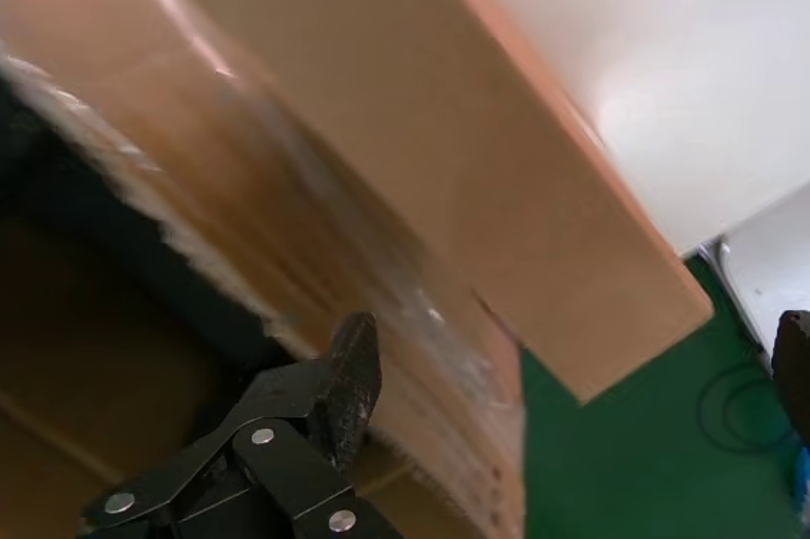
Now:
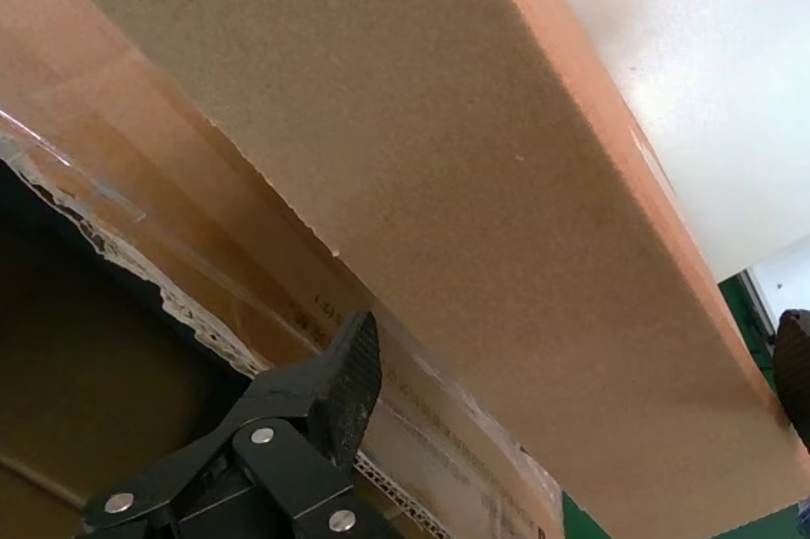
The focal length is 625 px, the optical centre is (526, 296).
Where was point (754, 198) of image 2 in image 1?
[693, 189]
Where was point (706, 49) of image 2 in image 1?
[637, 60]
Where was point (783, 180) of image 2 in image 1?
[717, 173]
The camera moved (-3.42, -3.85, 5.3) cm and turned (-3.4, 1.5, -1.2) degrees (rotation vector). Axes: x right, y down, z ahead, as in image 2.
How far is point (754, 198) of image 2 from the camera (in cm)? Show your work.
Match in image 1: (693, 189)
Lens distortion: small
Corrected for the turn = (693, 189) rotated by (3.4, -1.5, 1.2) degrees = (680, 155)
Parallax in x = 680 − 754 = -74 px
Pixels from centre = 680 − 526 = 154 px
Depth = (focal length × move right − pixels from centre × move ahead) / parallax = (625 × (-3.42) − 154 × 5.3) / (-74) = (-2137.5 − 816.2) / (-74) = -2953.7 / (-74) = 39.9 cm
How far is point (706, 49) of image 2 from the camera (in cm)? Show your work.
Match in image 1: (637, 60)
Lens distortion: small
Corrected for the turn = (637, 60) rotated by (3.4, -1.5, 1.2) degrees = (628, 20)
Parallax in x = 628 − 706 = -78 px
Pixels from centre = 628 − 526 = 102 px
Depth = (focal length × move right − pixels from centre × move ahead) / parallax = (625 × (-3.42) − 102 × 5.3) / (-78) = (-2137.5 − 540.6) / (-78) = -2678.1 / (-78) = 34.3 cm
